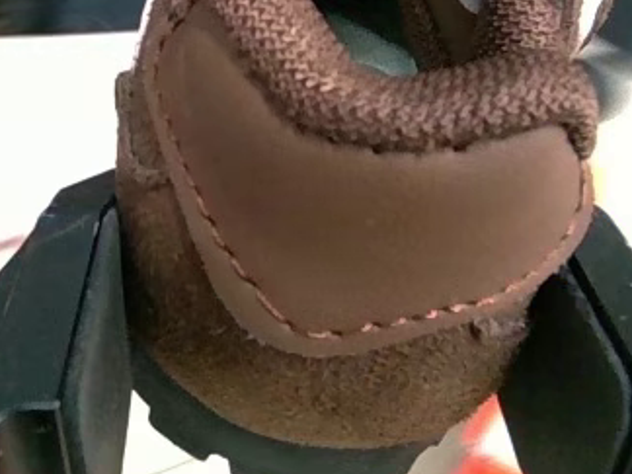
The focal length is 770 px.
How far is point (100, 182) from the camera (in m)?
0.09
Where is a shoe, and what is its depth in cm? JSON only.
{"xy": [359, 112], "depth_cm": 6.1}
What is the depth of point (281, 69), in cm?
6.3
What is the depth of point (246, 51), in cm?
6.4
